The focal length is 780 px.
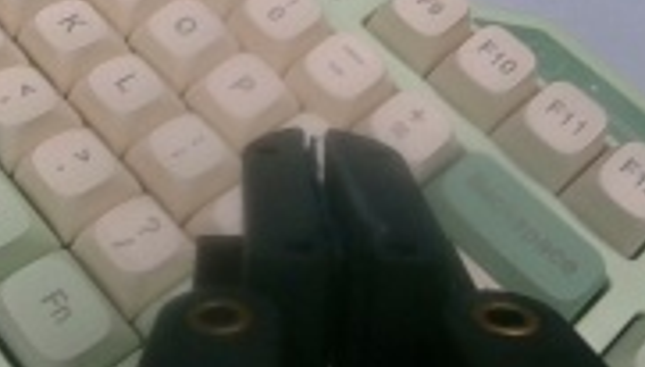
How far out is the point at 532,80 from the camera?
16.8 cm

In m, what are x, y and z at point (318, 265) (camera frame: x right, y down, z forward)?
(-0.001, 0.008, 0.076)

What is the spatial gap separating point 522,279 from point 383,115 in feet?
0.13

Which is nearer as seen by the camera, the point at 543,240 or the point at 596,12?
the point at 543,240

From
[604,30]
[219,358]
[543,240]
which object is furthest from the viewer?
[604,30]

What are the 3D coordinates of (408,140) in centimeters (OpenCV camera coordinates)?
(1.6, -0.8, 15.5)

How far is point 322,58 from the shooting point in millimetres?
161

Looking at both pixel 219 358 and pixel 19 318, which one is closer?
pixel 219 358

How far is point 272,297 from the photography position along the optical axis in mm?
76

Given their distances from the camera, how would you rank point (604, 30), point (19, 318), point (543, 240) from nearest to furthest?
point (19, 318), point (543, 240), point (604, 30)

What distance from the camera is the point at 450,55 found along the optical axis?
169 mm

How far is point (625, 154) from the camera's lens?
6.28 inches

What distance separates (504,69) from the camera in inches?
6.54

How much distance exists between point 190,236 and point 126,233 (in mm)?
12

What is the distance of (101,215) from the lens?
13.5cm

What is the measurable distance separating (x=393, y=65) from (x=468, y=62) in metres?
0.02

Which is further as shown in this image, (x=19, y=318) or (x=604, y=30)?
(x=604, y=30)

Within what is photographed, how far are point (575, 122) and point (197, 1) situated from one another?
0.08 metres

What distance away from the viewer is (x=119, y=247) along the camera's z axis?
0.431 ft

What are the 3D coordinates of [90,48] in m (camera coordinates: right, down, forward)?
(-0.047, -0.027, 0.153)

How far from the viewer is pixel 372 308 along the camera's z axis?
76 mm

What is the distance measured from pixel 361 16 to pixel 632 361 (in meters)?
0.09
